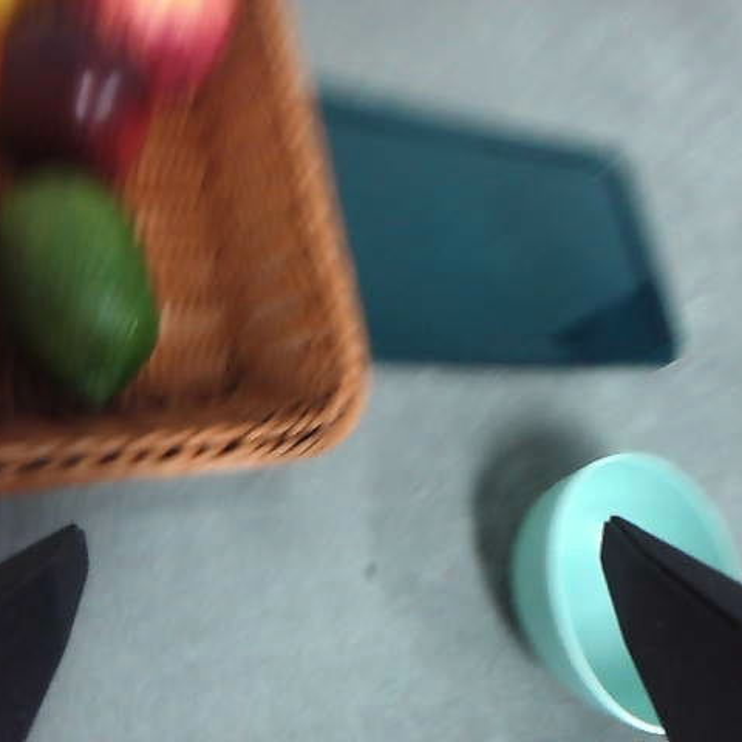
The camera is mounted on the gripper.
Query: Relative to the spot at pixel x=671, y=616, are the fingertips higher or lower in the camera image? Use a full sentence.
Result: In the camera image, the fingertips appear higher than the spot at pixel x=671, y=616.
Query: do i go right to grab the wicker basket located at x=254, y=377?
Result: No.
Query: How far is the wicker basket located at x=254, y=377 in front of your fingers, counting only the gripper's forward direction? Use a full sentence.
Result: The forward distance from the fingertips along the gripper's axis to the wicker basket located at x=254, y=377 is 17.3 cm.
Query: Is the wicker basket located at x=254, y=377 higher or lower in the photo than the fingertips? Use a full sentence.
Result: The wicker basket located at x=254, y=377 is higher in the photo.
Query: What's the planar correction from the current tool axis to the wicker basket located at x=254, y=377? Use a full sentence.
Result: The sideways and vertical offset from the gripper's axis to the wicker basket located at x=254, y=377 is 4.1 cm to the left and 3.6 cm down.
